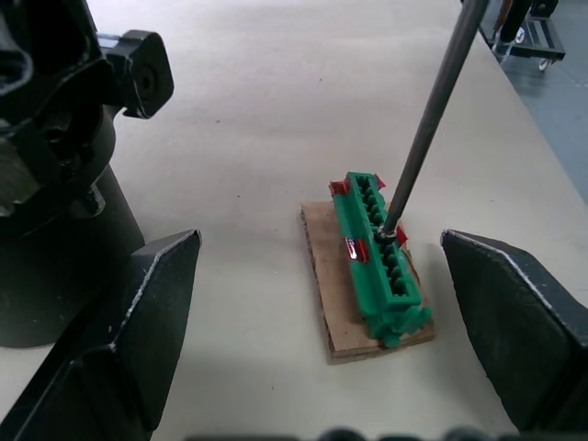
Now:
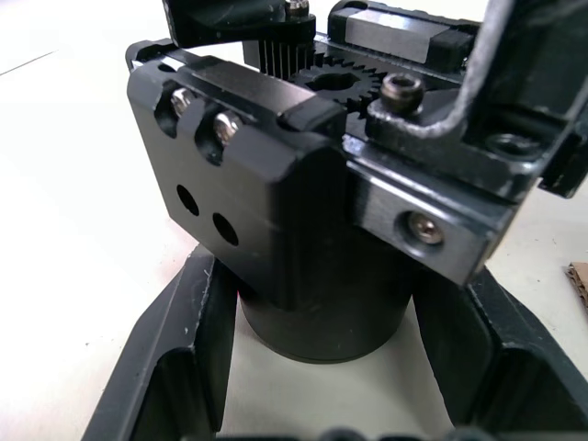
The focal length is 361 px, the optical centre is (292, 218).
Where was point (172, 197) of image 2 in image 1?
out of view
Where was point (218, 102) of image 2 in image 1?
out of view
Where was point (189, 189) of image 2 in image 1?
out of view
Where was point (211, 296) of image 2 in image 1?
on the gripper
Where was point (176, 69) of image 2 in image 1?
out of view
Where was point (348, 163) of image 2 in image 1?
out of view
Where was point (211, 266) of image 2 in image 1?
on the gripper
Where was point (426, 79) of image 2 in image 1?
out of view
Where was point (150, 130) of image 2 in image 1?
out of view
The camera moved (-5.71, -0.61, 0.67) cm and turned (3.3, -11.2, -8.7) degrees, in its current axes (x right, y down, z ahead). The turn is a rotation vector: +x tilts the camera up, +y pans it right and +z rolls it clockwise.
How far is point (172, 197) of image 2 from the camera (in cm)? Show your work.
Match in image 1: out of view, so can't triangulate
Estimated depth: about 6.5 cm
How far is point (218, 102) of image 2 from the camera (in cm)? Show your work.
Match in image 1: out of view, so can't triangulate
Estimated depth: about 5.2 cm
